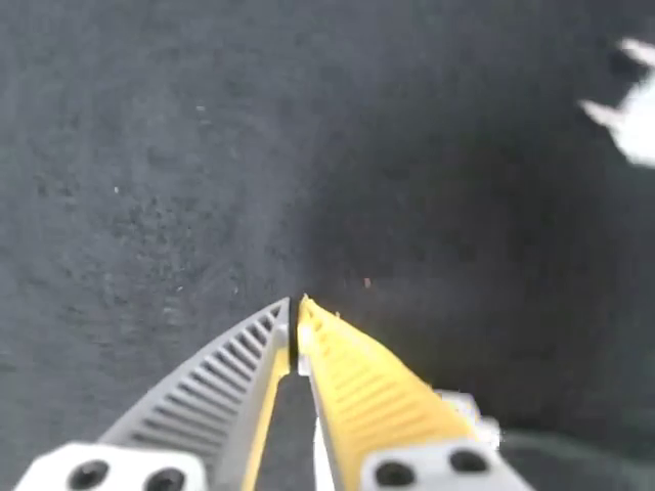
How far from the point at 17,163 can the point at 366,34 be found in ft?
0.275

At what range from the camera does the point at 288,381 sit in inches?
5.59

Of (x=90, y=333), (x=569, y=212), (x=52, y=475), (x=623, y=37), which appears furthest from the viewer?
(x=90, y=333)

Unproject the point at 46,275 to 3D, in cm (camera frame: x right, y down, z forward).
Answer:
(-7.2, 1.0, 12.5)

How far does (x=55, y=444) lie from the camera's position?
0.529 ft

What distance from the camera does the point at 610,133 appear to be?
10.0cm

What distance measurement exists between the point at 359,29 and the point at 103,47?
52 mm

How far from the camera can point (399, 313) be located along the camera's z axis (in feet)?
0.420

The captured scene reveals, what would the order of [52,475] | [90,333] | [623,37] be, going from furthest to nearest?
[90,333] → [623,37] → [52,475]

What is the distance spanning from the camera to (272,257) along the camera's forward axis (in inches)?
4.71

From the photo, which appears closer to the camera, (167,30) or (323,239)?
(167,30)

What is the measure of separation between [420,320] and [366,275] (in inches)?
0.84

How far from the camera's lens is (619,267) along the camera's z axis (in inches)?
4.64

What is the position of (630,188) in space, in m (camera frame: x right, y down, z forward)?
(0.072, -0.012, 0.107)

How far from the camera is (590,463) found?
0.517 ft

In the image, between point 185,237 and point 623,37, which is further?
point 185,237

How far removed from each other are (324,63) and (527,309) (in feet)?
0.274

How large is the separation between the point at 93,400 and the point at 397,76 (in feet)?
0.438

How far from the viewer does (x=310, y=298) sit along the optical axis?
12.5 cm

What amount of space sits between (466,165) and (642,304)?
2.57 inches

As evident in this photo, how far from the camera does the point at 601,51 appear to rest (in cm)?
9.2

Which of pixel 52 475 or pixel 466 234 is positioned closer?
pixel 52 475

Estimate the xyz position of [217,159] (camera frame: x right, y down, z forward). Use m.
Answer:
(-0.023, -0.018, 0.106)
